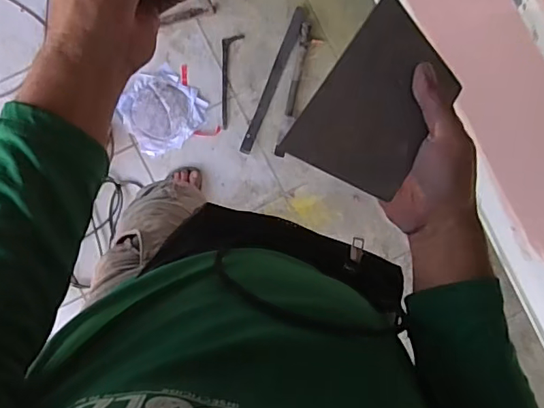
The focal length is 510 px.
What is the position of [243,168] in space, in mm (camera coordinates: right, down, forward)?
(-81, -100, 1461)

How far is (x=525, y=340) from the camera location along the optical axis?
4.679 ft

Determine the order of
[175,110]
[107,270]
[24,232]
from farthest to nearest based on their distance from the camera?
1. [175,110]
2. [107,270]
3. [24,232]

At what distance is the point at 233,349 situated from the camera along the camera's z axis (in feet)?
0.97

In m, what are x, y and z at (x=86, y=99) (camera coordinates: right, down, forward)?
(-0.123, -0.070, 0.343)

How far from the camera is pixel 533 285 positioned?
97.8 centimetres

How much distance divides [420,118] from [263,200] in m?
1.07

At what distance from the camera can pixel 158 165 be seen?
1459 mm

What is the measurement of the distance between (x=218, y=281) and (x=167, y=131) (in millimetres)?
1138

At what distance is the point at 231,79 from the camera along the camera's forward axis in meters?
1.48

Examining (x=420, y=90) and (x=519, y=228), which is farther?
(x=519, y=228)

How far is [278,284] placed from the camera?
1.260 feet

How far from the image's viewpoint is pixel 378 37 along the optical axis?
38.3cm

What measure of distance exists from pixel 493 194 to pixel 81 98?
86.4cm

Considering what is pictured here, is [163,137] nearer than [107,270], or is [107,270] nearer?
[107,270]

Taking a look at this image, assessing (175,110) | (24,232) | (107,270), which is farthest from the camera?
(175,110)

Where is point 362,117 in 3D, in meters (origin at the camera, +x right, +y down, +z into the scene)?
(0.069, -0.065, 0.384)

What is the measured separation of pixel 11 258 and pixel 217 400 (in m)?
0.16

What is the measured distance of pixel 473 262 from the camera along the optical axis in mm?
393

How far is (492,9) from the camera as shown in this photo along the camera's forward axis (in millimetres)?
751

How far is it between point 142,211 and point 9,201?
1.230ft

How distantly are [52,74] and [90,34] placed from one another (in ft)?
0.12

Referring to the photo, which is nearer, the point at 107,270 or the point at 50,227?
the point at 50,227
